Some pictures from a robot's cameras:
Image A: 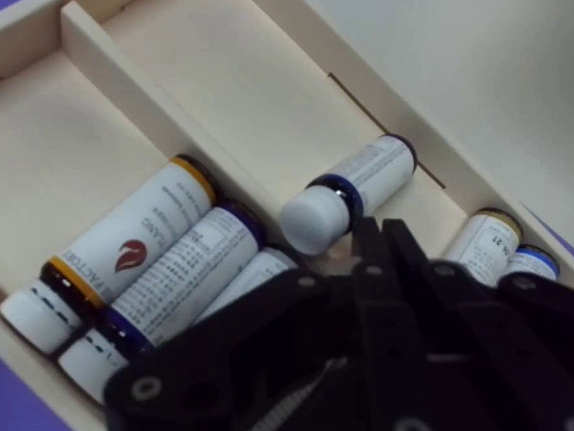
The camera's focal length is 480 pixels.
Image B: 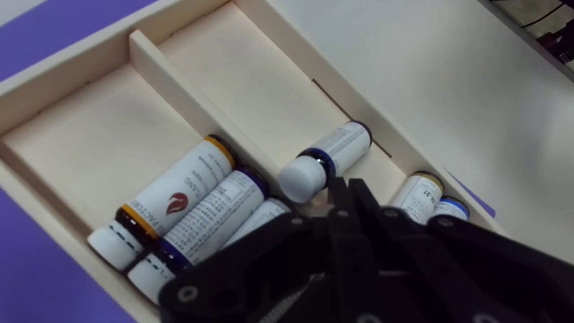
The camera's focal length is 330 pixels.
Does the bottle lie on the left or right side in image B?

left

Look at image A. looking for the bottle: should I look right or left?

left

